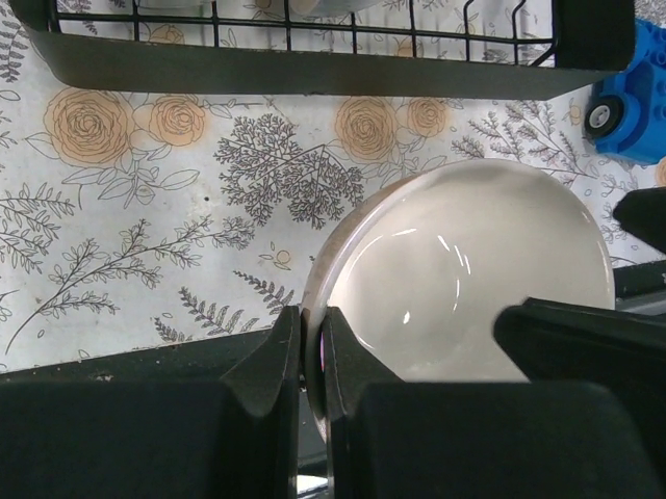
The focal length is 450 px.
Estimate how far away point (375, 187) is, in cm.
26.4
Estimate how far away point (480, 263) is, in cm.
17.9
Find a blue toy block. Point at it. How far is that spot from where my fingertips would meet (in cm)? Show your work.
Where the fingertips would meet: at (316, 310), depth ≈ 14.9 cm
Blue toy block: at (637, 116), depth ≈ 28.8 cm
Forward = object depth − fingertip depth = 28.8 − 14.9 = 13.9 cm
Right of the fingertips ≈ 20.7 cm
Down from the fingertips ≈ -10.8 cm
Distance = √(forward² + right² + down²) = √(13.9² + 20.7² + (-10.8)²) = 27.2 cm
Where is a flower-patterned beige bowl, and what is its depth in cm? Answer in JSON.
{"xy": [475, 236], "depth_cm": 17.4}
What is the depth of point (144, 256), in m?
0.225
